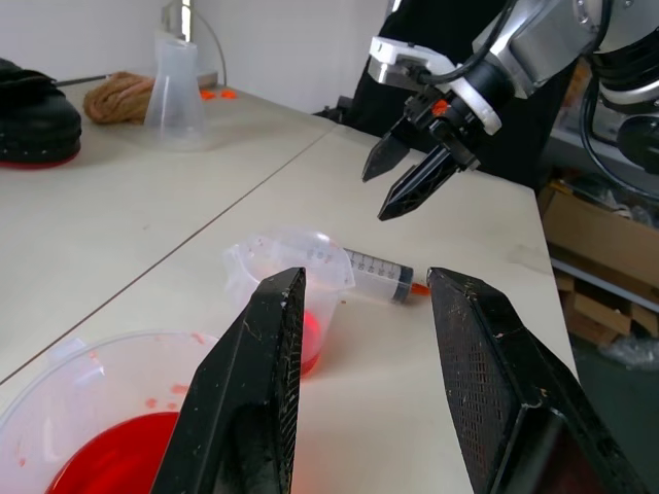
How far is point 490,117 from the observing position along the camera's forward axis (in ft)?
0.930

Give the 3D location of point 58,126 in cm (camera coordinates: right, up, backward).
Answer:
(-29.0, 13.3, -43.4)

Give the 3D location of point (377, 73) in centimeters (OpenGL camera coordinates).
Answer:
(4.1, 14.5, -33.2)

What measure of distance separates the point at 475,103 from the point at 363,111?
0.537 meters

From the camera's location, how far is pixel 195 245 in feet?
1.271

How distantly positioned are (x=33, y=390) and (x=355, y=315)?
252 millimetres

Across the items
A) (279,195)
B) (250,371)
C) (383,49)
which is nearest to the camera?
(250,371)

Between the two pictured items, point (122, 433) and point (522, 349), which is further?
point (122, 433)

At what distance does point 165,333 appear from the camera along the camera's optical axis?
0.582 ft

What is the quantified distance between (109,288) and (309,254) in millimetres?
163

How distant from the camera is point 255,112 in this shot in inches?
29.64

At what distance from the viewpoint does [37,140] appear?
41.6 centimetres

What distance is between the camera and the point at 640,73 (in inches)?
10.74

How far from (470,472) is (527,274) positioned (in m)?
0.462

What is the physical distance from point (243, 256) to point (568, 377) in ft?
0.798

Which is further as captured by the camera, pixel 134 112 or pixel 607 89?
pixel 134 112

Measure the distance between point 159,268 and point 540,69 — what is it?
13.05 inches

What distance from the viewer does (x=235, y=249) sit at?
0.287 meters

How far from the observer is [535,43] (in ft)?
0.865

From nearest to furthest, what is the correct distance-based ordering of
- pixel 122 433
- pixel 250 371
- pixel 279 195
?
pixel 250 371 < pixel 122 433 < pixel 279 195

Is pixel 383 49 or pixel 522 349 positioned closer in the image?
pixel 522 349

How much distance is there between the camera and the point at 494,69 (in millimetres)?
279

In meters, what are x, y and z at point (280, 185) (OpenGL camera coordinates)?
(-0.061, 0.082, -0.527)
